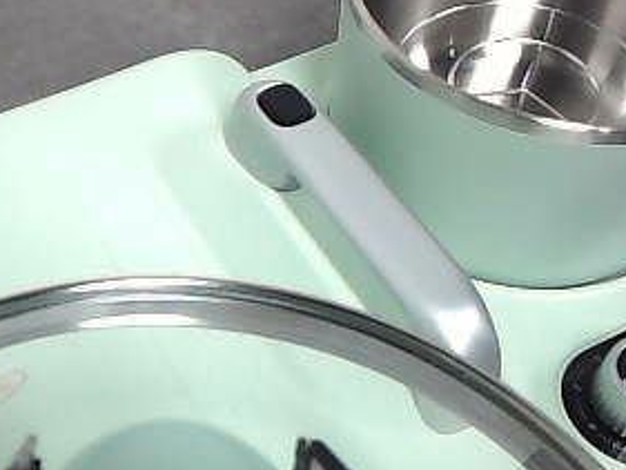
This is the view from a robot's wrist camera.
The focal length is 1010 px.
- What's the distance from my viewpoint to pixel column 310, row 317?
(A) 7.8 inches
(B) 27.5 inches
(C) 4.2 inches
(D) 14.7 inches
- (A)
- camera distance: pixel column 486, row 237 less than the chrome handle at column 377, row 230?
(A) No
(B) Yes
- (A)
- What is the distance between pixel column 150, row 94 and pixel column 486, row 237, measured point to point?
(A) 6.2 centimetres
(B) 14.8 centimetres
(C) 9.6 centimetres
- (B)
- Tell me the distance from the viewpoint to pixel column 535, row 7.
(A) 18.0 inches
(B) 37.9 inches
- (A)
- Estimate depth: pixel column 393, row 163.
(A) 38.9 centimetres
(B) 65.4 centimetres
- (A)
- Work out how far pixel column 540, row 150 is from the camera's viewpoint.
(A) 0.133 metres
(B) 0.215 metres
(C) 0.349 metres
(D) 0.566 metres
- (C)
